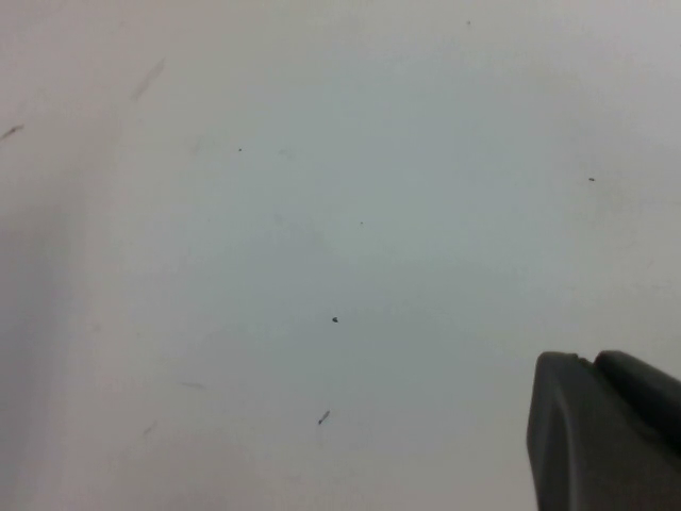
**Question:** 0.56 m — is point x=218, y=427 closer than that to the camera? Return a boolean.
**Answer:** True

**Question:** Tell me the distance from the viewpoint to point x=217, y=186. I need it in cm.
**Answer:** That's 39.7 cm.

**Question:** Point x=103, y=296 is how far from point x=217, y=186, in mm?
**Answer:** Close to 94 mm.

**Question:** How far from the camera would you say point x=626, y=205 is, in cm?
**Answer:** Point x=626, y=205 sits about 34.8 cm away.

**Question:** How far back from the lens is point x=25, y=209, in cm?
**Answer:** 40.2 cm or so.

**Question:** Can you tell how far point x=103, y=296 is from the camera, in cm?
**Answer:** 35.4 cm.

